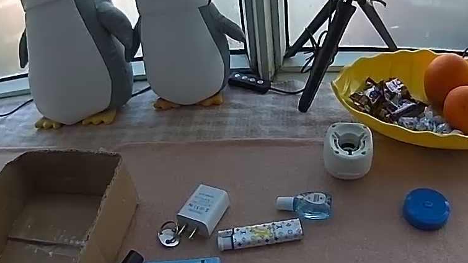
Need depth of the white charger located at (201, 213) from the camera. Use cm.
roughly 37.1 centimetres
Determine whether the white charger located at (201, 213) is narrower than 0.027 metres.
no
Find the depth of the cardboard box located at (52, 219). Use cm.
roughly 39.6 centimetres
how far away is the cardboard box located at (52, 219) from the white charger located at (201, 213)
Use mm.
roughly 187 millimetres
